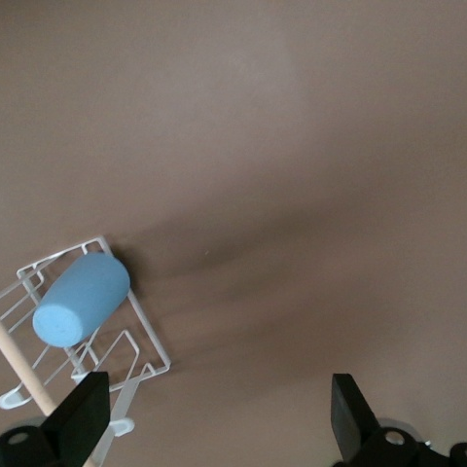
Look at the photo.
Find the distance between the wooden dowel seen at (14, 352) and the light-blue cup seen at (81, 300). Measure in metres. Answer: 0.081 m
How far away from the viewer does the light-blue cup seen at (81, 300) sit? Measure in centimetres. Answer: 39.5 cm
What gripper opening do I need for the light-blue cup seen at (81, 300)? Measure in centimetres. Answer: 6.9 cm
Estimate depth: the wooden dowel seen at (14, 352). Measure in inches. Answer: 14.9 in
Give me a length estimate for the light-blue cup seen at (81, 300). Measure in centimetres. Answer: 13.0 cm
